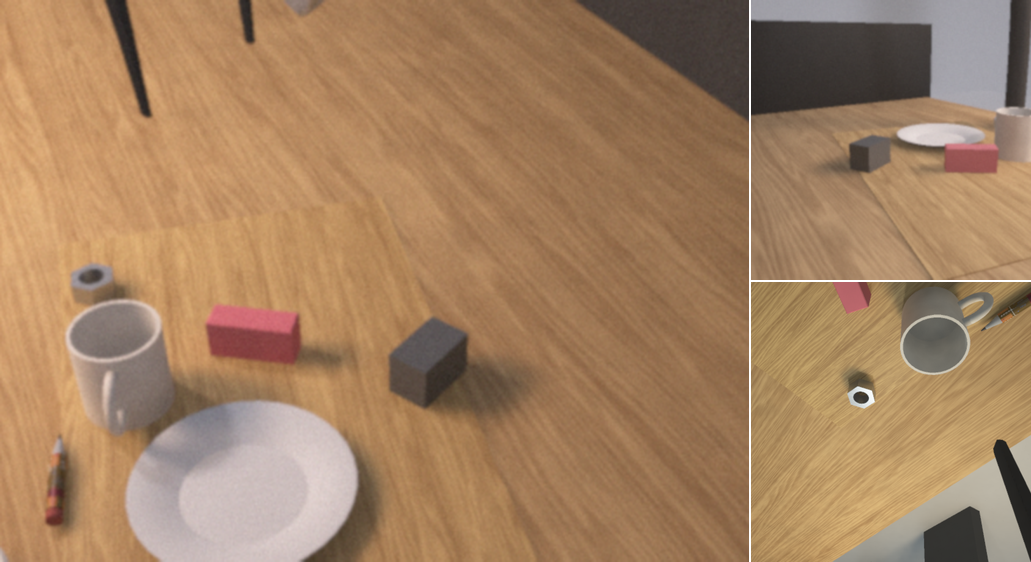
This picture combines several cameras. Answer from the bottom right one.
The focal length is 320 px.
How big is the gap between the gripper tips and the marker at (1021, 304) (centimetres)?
about 33.8 cm
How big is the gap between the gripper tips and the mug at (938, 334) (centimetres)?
about 32.9 cm
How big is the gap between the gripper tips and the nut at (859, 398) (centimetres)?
about 37.9 cm
